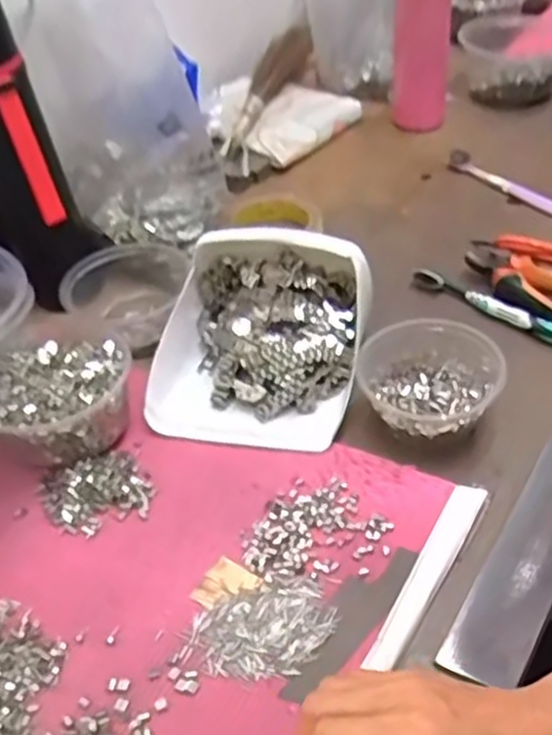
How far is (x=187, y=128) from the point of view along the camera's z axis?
70.2cm

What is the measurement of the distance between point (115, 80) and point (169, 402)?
10.75 inches

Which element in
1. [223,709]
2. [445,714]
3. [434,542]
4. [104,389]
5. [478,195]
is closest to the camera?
[445,714]

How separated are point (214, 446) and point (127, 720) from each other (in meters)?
0.209

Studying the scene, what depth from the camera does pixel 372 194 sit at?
81.4 centimetres

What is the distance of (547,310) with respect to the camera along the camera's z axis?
0.605 m

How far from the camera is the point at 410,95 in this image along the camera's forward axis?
935mm

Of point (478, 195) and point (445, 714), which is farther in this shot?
point (478, 195)

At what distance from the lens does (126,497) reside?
510 mm

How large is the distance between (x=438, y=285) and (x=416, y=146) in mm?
271

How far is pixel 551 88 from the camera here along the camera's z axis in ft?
3.105

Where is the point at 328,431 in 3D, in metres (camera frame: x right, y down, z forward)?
(0.039, 0.048, 0.535)

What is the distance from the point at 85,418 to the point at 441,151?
53.5 centimetres

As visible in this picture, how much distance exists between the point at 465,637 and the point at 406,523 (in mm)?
88

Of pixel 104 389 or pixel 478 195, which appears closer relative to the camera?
pixel 104 389

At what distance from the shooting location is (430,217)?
800mm

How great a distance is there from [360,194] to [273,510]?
43.9cm

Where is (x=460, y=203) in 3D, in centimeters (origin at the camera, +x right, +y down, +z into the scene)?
(20.5, -17.7, 82.2)

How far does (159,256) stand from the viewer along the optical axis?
690 millimetres

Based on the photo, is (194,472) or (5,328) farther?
(5,328)

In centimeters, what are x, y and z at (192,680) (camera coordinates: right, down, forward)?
(-4.9, 18.0, 40.3)

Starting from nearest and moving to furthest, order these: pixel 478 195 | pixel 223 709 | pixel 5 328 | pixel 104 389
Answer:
pixel 223 709
pixel 104 389
pixel 5 328
pixel 478 195

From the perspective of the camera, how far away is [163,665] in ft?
1.353
